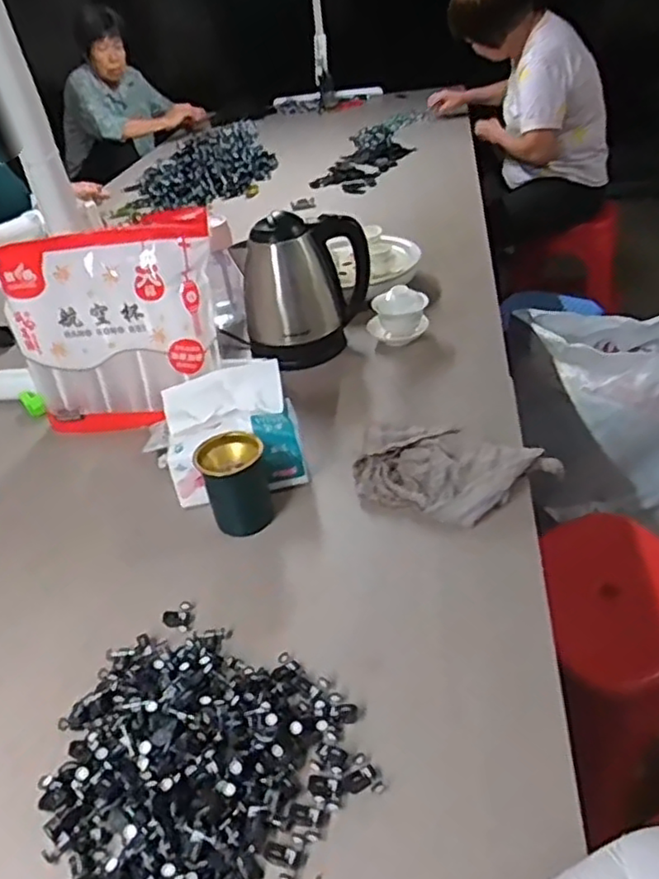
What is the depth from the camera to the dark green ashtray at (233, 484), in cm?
76.8
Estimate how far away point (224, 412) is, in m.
0.764
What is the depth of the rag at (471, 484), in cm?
77.3
